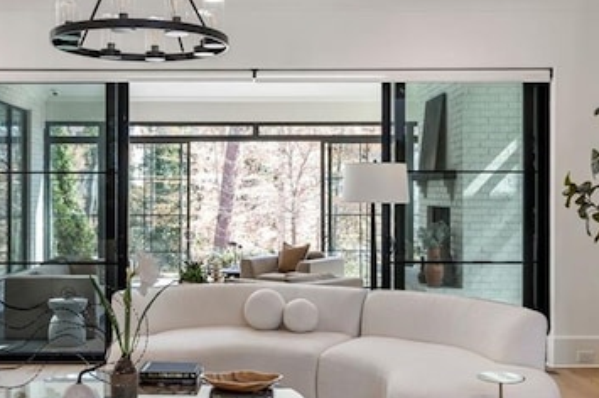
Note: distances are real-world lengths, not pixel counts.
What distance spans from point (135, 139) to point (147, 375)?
709 centimetres

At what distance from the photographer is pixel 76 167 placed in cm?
597

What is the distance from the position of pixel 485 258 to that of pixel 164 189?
535 cm

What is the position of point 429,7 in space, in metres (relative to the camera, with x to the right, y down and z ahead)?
(1.00, -1.48, 5.93)

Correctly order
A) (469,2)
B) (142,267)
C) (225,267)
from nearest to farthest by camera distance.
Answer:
(142,267) → (469,2) → (225,267)

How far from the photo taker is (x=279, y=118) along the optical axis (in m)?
10.4

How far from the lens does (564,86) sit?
5.95 meters

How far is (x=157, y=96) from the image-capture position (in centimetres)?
1016

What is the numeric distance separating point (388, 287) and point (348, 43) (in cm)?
196

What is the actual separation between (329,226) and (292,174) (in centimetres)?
90

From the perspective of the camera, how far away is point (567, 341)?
234 inches

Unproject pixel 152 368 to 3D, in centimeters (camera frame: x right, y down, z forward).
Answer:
(-71, 82, 364)

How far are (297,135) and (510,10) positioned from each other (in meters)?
4.87

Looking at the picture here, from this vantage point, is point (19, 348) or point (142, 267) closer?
point (142, 267)

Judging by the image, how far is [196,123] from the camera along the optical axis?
407 inches

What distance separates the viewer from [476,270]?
20.1 feet

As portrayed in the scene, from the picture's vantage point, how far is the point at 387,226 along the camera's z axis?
611 cm

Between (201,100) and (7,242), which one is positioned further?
(201,100)

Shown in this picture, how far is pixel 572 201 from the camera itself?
5.90 meters

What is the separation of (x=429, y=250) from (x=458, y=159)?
76cm

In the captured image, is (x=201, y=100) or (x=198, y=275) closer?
(x=198, y=275)

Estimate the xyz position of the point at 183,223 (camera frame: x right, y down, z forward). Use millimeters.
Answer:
(-1598, 335, 10314)

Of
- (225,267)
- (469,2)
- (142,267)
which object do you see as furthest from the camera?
(225,267)
